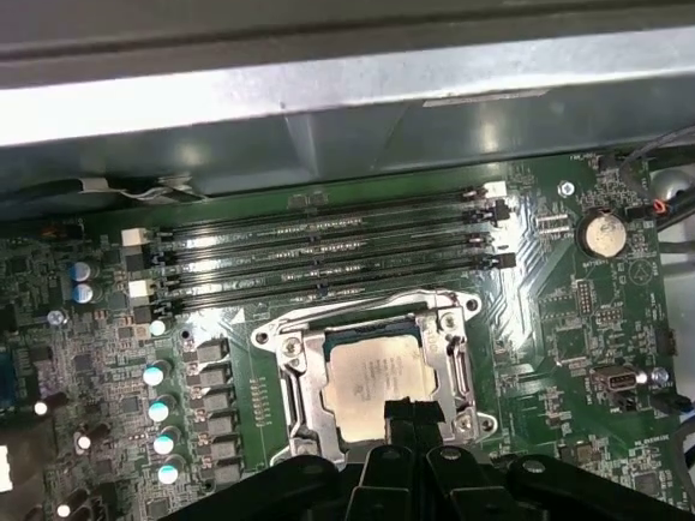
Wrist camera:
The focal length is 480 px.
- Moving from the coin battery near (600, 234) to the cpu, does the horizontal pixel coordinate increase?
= no
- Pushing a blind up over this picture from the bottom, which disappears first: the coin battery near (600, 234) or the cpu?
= the cpu
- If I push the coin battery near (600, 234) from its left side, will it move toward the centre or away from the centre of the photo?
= away from the centre
